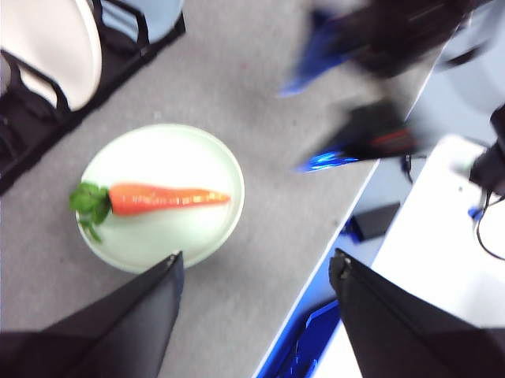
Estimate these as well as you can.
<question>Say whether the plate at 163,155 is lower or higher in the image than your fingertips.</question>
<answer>Higher</answer>
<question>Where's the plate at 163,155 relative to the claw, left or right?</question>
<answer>Left</answer>
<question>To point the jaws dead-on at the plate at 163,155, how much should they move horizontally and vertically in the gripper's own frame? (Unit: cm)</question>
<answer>Left: 12.6 centimeters and down: 5.3 centimeters</answer>
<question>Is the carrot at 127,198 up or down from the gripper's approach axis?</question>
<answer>Down</answer>
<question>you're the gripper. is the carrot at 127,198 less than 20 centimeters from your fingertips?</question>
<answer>No</answer>
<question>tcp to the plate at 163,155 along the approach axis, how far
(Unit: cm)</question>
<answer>About 34.9 centimeters</answer>
